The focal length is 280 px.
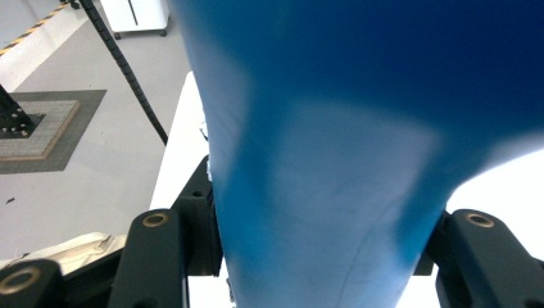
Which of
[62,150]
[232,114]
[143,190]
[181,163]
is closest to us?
[232,114]

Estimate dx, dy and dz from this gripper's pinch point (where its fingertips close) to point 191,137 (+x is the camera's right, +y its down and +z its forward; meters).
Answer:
(-0.116, -0.031, 0.265)

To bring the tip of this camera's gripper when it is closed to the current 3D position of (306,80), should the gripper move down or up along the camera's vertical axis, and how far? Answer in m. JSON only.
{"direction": "up", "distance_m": 0.020}

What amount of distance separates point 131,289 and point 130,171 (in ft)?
4.400

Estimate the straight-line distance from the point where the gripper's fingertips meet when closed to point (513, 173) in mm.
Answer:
384

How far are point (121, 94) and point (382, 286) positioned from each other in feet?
6.025

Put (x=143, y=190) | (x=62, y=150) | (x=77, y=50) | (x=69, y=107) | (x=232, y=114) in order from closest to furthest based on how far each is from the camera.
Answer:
(x=232, y=114) → (x=143, y=190) → (x=62, y=150) → (x=69, y=107) → (x=77, y=50)

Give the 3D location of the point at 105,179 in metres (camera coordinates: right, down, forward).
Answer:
(-0.721, 0.107, 1.209)

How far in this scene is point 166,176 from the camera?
1.095 feet

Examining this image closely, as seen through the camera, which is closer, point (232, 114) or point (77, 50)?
point (232, 114)

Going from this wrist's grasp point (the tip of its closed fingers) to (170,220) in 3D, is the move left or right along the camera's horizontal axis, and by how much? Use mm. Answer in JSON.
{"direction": "left", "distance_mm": 34}

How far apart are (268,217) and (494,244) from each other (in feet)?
0.165

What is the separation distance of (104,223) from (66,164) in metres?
0.416

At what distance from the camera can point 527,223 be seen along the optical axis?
0.996 feet

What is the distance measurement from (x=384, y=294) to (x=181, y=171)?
29.8 cm

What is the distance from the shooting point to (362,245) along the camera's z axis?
0.206 feet

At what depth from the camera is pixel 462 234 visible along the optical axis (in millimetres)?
65

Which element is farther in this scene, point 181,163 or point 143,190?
point 143,190

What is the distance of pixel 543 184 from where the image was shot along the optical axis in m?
0.342

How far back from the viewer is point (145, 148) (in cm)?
134.4

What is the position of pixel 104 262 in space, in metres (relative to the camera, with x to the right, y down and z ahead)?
(-0.040, 0.026, 0.067)

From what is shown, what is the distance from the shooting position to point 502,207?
0.317 m

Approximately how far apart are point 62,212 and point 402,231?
4.449ft

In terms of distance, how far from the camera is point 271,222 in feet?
0.203

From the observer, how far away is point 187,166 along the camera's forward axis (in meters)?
0.346

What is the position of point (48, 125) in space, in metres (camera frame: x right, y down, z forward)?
(-1.147, -0.152, 1.421)
